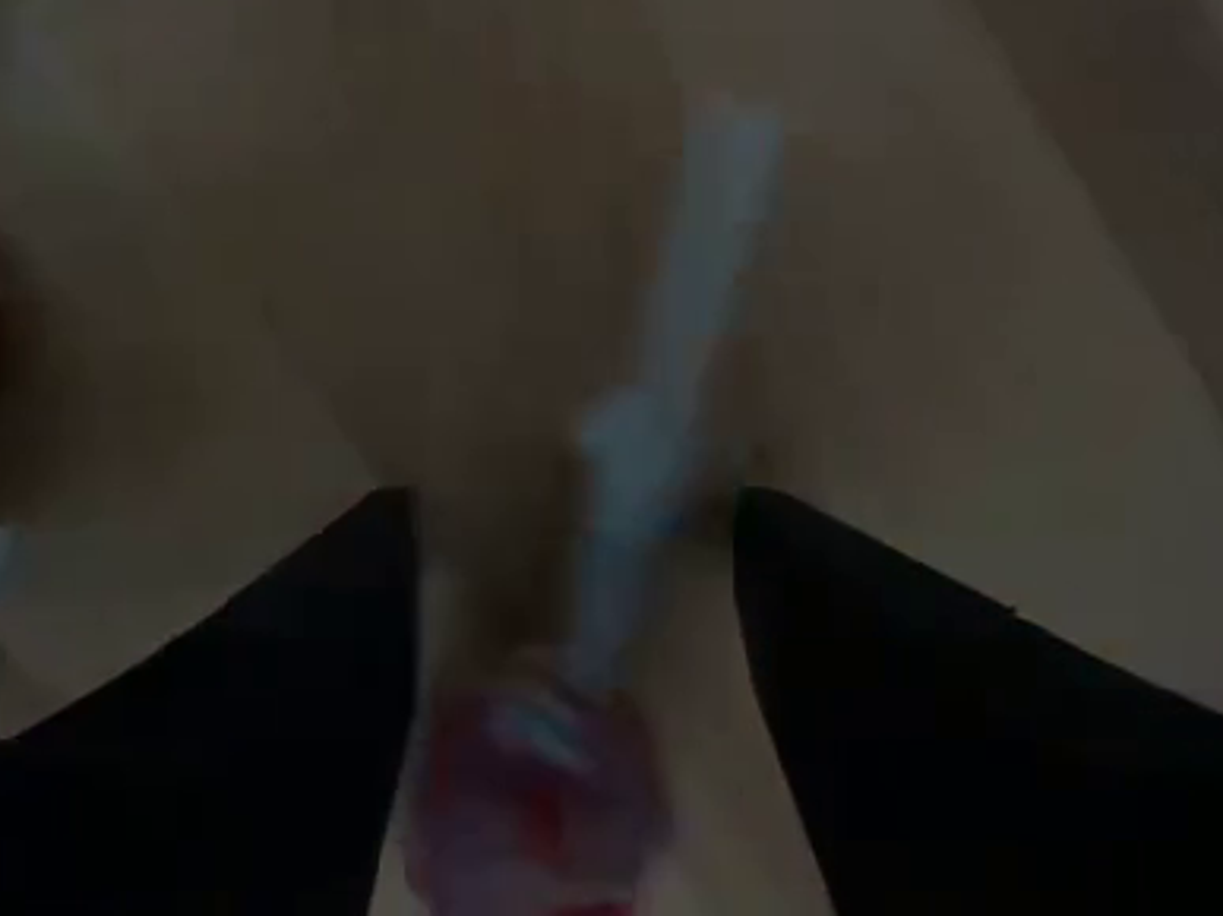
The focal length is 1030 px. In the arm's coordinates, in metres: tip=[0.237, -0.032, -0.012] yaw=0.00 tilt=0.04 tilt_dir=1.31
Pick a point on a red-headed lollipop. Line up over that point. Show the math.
Red-headed lollipop: at (529, 791)
Where the gripper would land: (586, 521)
Error right in the image ≈ -0.006 m
Error up in the image ≈ -0.026 m
Image right, in the arm's axes = (cos(yaw), sin(yaw)) = (cos(0.00), sin(0.00)) = (1.000, 0.000)
Image up, in the arm's axes = (-sin(yaw), cos(yaw)) = (0.000, 1.000)
Move = error right * image right + error up * image up = -0.006 * (1.000, 0.000) + (-0.026) * (0.000, 1.000) = (-0.006, -0.026) m
Target = tip + move = (0.237, -0.032) + (-0.006, -0.026) = (0.231, -0.058) m
Distance to move = sqrt((-0.006)^2 + (-0.026)^2) = 0.027 m
Lined up to begin with (within 0.02 m)? 0.027 >= 0.02, so no
